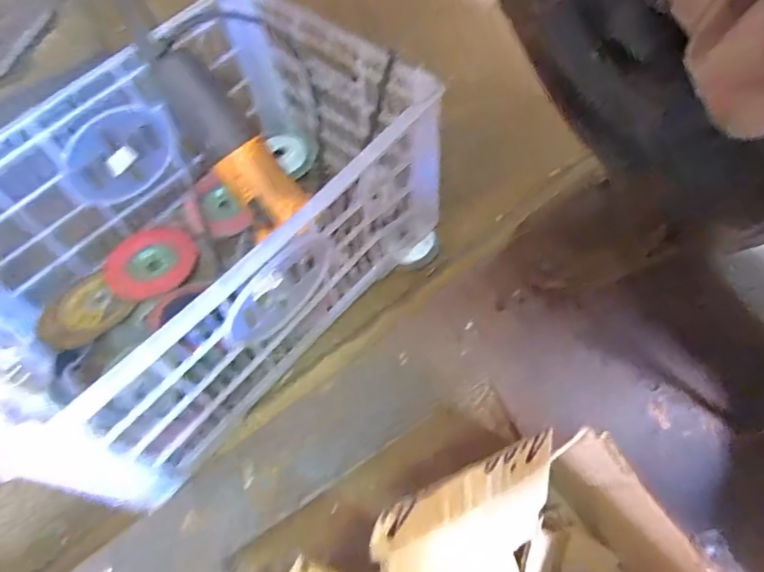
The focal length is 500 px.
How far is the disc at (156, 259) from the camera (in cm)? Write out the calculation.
Endpoints: (105, 278), (197, 247)
True size: about 11.0 cm
Size in the image = sqrt((197 - 105)^2 + (278 - 247)^2) = 97 px
Depth = focal length * true size / size in the image = 500 * 11.0 / 97 = 56.7 cm
